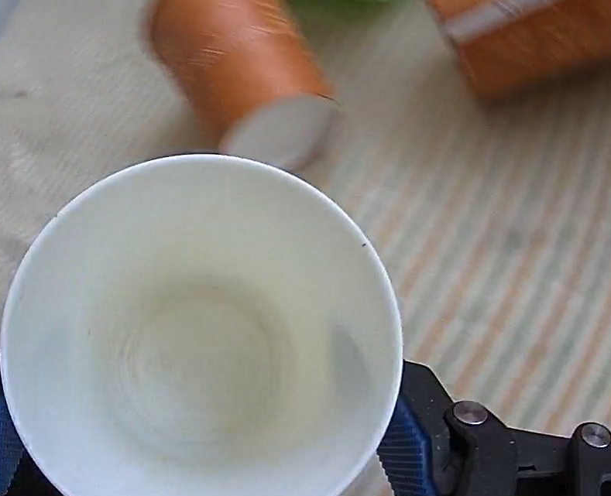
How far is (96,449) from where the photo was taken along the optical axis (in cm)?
7.9

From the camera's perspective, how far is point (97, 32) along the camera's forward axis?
316 millimetres

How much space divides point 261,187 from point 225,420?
0.053 meters

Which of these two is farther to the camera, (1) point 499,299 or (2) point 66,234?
(1) point 499,299

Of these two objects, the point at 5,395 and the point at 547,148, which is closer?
the point at 5,395

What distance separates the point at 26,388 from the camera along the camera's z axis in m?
0.070

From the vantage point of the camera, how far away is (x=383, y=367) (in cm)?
8.2

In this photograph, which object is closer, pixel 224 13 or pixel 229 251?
pixel 229 251

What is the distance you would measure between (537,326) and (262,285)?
0.348ft

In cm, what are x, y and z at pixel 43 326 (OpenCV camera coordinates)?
(-4.6, 1.5, 7.6)

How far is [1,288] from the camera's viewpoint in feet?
0.825

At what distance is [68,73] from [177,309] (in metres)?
0.292

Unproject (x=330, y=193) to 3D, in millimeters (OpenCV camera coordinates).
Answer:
(11, -22, 200)

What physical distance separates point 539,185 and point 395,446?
0.124 metres

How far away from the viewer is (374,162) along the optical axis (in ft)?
0.647

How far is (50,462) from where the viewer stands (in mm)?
66

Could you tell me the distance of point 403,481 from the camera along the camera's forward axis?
0.265ft
